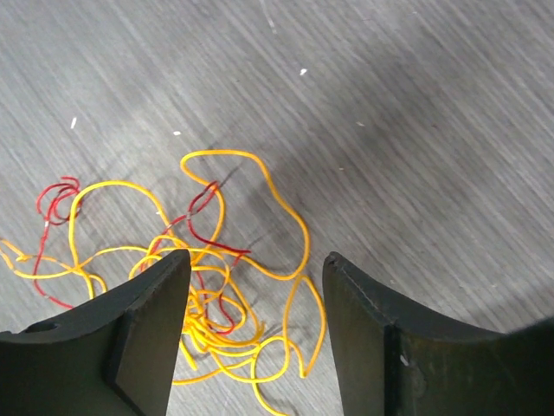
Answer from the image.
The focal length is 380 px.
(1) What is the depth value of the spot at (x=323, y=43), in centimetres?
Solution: 17.4 cm.
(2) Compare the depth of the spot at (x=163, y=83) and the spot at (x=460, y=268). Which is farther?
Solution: The spot at (x=163, y=83).
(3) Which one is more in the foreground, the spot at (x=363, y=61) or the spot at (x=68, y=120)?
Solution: The spot at (x=363, y=61).
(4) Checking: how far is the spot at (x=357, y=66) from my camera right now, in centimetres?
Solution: 17.1 cm.
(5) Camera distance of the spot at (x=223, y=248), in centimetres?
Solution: 19.9 cm.
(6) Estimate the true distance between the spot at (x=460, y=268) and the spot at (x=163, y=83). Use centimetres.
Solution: 17.3 cm.
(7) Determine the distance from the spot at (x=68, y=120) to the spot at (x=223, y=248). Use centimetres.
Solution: 12.1 cm.
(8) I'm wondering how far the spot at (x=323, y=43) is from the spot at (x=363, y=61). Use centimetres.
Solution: 2.1 cm.
